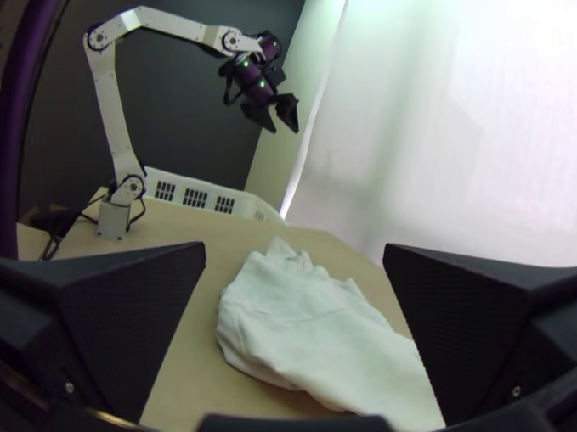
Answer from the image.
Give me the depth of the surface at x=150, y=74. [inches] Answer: 54.9 inches
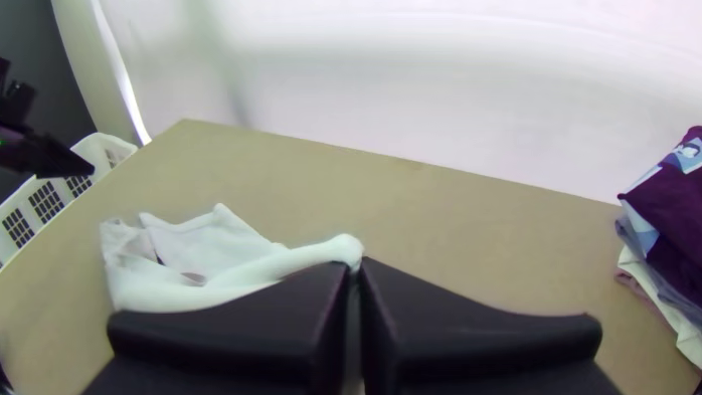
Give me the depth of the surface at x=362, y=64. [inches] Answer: 20.8 inches
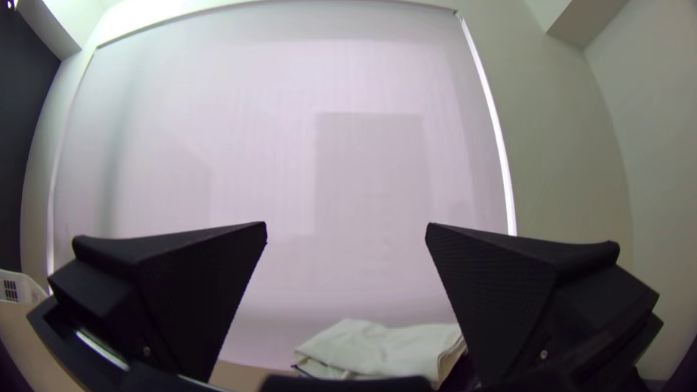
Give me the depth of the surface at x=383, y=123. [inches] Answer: 29.0 inches
